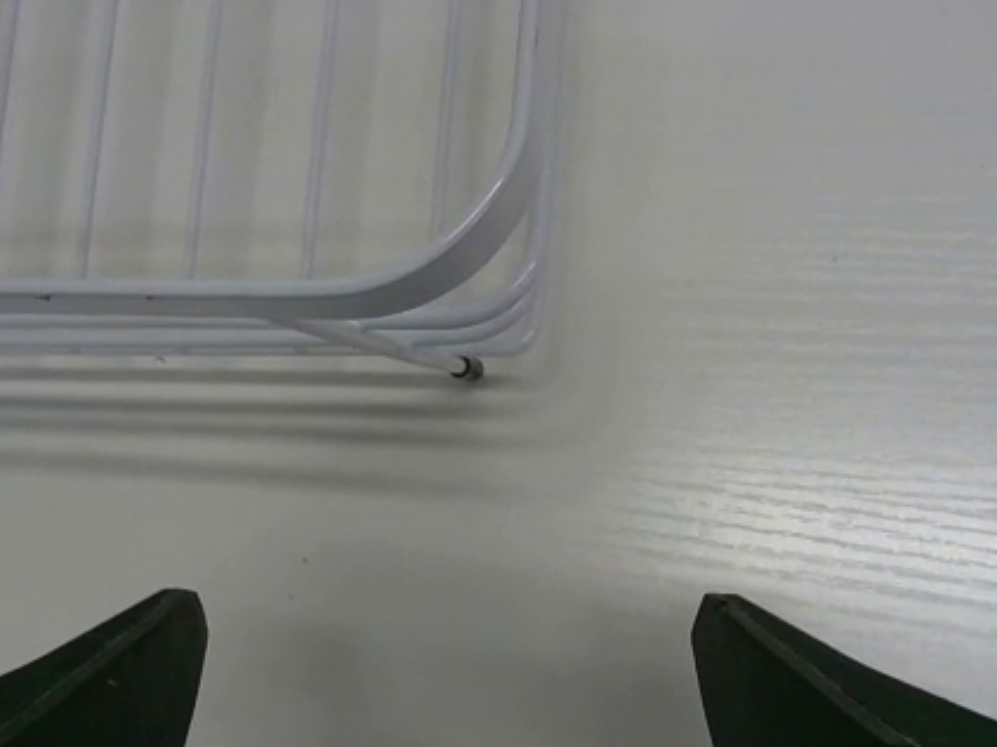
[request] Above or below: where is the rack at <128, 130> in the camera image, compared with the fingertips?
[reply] Above
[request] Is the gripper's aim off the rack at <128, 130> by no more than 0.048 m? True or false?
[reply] False
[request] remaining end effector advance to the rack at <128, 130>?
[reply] 15.7 cm
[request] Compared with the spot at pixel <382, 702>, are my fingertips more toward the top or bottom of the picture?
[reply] Top
